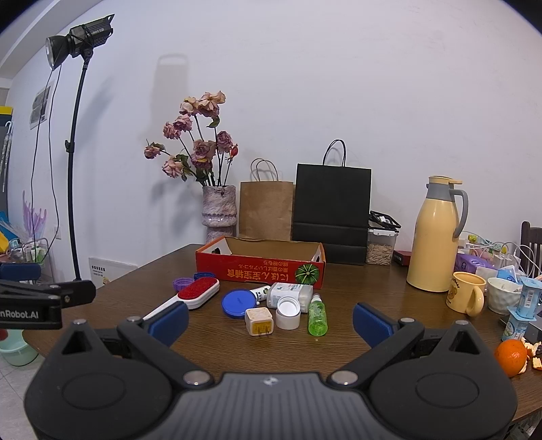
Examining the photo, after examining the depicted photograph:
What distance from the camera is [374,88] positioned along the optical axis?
0.779 m

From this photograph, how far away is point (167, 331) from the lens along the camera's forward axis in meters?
0.103

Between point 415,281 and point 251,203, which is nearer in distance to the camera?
point 415,281

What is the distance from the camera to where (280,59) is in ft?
2.684

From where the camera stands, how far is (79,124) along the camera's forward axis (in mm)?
1053

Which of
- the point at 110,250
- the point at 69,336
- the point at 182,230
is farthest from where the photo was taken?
the point at 110,250

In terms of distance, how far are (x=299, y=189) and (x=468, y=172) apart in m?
0.727

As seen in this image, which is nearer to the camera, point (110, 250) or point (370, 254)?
point (370, 254)

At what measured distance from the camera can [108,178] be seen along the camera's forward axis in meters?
1.081

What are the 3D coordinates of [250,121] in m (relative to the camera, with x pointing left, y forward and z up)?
(0.085, 0.900, 0.481)

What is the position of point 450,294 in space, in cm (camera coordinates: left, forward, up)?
(-42.8, 48.5, -12.0)

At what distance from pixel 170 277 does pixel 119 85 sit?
1141 millimetres

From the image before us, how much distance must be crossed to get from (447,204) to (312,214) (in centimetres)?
43.1

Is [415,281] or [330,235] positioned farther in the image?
[330,235]

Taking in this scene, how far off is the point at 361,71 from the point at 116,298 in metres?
1.105

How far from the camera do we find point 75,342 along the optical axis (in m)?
0.063

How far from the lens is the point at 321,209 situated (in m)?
0.813

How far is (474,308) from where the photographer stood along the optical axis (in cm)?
39.7

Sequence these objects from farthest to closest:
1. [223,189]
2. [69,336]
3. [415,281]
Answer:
[223,189] → [415,281] → [69,336]

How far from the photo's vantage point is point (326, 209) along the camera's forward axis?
0.810 metres

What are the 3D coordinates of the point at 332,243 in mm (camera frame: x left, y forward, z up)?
(-200, 823, 4)

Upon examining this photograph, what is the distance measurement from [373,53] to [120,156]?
1.254 metres

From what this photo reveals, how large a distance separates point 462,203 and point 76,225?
2.002m
